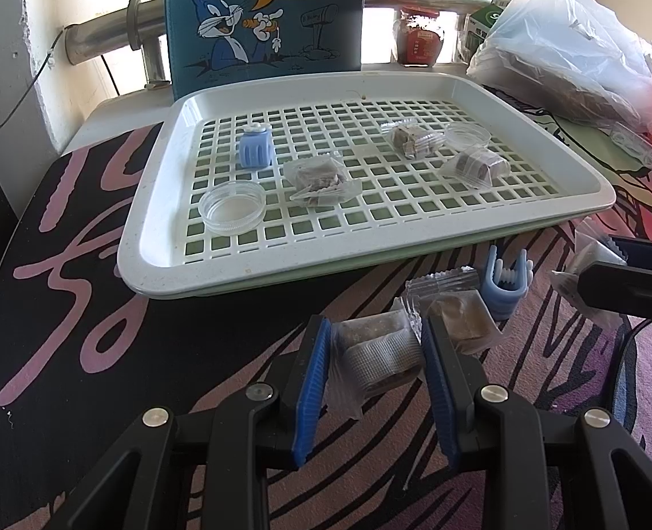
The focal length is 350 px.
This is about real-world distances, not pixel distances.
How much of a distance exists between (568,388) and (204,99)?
365 mm

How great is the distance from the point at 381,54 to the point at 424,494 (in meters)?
0.603

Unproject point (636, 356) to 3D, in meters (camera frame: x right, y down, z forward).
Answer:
(0.170, 0.057, 0.135)

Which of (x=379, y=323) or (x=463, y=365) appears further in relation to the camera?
(x=379, y=323)

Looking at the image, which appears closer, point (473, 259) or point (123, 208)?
point (473, 259)

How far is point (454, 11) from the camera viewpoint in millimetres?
475

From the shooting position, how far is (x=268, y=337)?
16.3cm

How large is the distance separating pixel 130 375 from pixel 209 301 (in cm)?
5.8

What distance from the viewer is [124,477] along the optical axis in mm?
56

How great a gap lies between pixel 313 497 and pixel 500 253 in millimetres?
168

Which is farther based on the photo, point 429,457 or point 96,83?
point 96,83

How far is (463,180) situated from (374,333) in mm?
152

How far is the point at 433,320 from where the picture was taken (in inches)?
4.44

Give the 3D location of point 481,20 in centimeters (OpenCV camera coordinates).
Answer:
(24.2, -39.6, 42.9)

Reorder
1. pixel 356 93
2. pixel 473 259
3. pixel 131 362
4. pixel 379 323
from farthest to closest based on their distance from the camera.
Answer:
pixel 356 93 → pixel 473 259 → pixel 131 362 → pixel 379 323

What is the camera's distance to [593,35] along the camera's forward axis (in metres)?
0.270

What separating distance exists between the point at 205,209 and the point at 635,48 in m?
0.547

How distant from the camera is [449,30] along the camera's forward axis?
0.503 meters

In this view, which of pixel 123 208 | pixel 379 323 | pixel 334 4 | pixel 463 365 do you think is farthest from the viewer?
pixel 334 4

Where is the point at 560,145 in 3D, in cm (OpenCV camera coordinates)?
(18.9, -9.6, 22.8)

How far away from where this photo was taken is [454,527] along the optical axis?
0.325 feet

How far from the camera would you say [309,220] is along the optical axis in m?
0.203

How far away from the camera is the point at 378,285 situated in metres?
0.183
